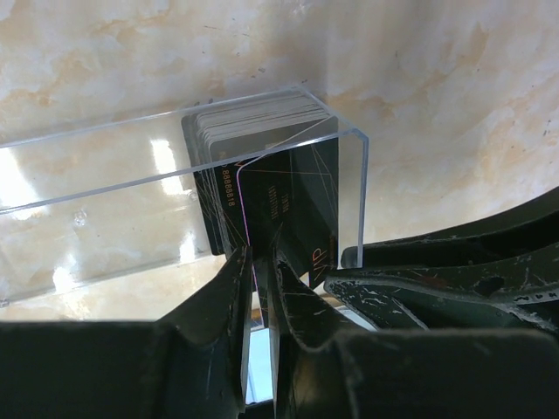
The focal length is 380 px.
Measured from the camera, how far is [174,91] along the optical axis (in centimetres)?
17.1

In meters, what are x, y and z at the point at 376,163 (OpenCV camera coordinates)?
(0.056, -0.027, 0.224)

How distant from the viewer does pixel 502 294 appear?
11.6cm

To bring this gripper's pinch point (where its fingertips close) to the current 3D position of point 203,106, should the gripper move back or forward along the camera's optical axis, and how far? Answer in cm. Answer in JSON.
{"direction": "forward", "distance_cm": 2.9}

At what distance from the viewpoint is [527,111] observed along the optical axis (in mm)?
232

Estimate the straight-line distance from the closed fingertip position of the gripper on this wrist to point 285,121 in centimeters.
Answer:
5.7

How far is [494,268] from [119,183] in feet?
0.547

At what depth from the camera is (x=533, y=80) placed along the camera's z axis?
22.1 centimetres

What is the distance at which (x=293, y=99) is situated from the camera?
0.590 ft

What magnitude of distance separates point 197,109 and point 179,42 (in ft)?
0.100

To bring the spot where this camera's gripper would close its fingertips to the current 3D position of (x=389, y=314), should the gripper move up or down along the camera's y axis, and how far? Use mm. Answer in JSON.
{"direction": "down", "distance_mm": 27}

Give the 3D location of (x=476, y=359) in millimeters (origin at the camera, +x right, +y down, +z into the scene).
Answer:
(17, 13, 33)

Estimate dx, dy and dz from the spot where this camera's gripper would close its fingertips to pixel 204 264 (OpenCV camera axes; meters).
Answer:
(-0.038, 0.014, 0.082)

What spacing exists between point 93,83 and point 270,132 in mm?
82

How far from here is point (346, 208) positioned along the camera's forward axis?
0.764 feet

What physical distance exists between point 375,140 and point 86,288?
0.188 metres

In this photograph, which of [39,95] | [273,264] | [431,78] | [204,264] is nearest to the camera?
[273,264]

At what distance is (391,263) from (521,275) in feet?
0.207

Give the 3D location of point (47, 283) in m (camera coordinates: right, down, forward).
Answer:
(-0.133, 0.042, 0.208)

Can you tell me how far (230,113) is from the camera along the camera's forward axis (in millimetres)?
169

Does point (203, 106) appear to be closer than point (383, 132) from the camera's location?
Yes

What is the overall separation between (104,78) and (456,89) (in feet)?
0.591

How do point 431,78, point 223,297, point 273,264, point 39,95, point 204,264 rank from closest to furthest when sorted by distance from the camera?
point 223,297
point 273,264
point 39,95
point 431,78
point 204,264

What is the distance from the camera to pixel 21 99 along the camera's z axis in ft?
0.507

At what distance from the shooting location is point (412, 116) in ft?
0.698

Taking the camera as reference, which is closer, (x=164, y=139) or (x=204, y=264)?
(x=164, y=139)

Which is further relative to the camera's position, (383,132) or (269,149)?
(383,132)
